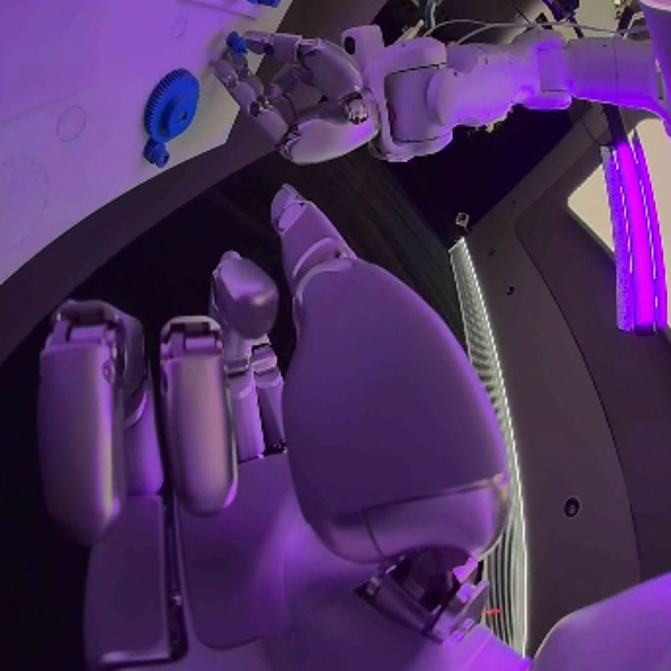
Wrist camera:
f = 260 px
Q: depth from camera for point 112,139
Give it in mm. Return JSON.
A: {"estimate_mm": 139}
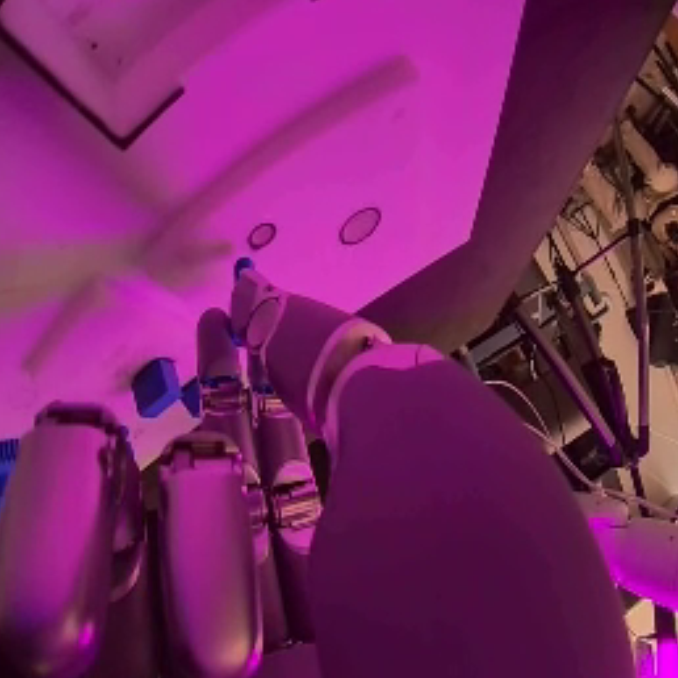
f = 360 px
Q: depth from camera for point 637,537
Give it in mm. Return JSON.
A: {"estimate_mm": 353}
